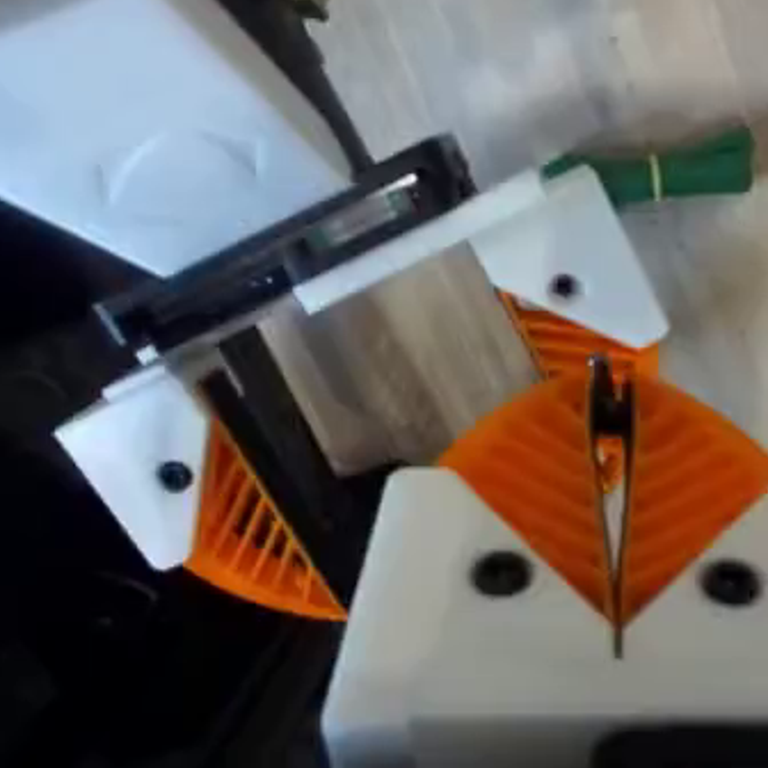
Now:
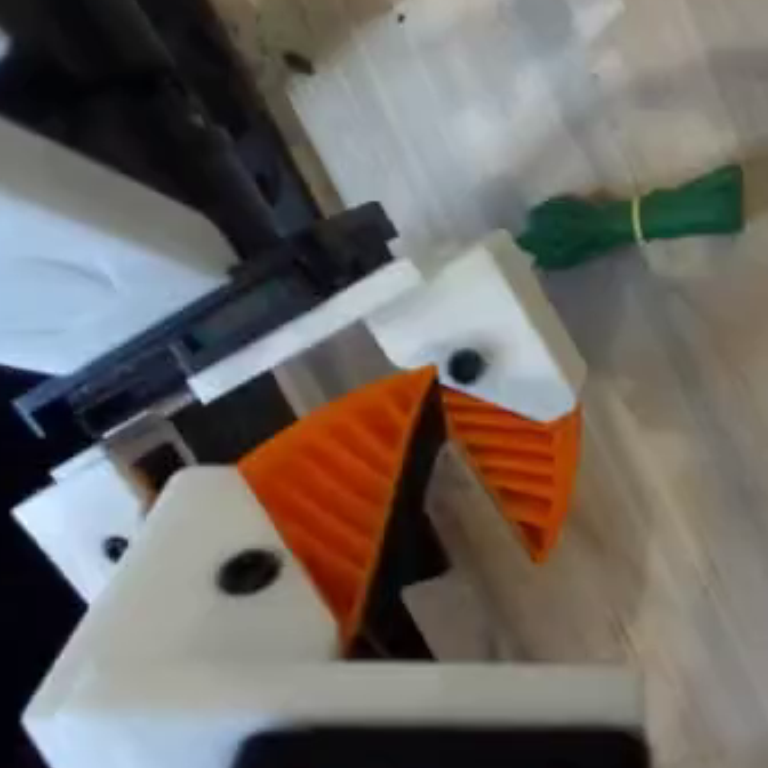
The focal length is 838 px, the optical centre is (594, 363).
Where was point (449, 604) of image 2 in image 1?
hidden
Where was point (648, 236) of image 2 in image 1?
[664, 193]
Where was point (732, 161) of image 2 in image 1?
[740, 124]
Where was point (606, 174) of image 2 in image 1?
[619, 132]
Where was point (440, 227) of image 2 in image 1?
hidden
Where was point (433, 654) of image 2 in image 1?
hidden
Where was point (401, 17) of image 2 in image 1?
out of view
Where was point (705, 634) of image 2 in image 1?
hidden
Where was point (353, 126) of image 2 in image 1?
[365, 76]
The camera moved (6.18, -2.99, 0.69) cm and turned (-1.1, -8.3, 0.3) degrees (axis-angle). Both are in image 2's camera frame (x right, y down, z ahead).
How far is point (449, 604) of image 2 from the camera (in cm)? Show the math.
In image 1: hidden, so can't triangulate
Depth ≈ 46.7 cm
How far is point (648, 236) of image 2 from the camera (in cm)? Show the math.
In image 1: (664, 193)
Lens distortion: small
With the camera's turn undone = (664, 193) rotated by (1.1, 8.3, -0.3) degrees = (788, 171)
Parallax in x = 788 - 648 = 140 px
Pixels from centre = 788 - 594 = 194 px
Depth = (focal length × move right - pixels from centre × move ahead) / parallax = (838 × 6.18 - 194 × 0.69) / 140 = (5178.84 - 133.86) / 140 = 5044.98 / 140 = 36.0 cm
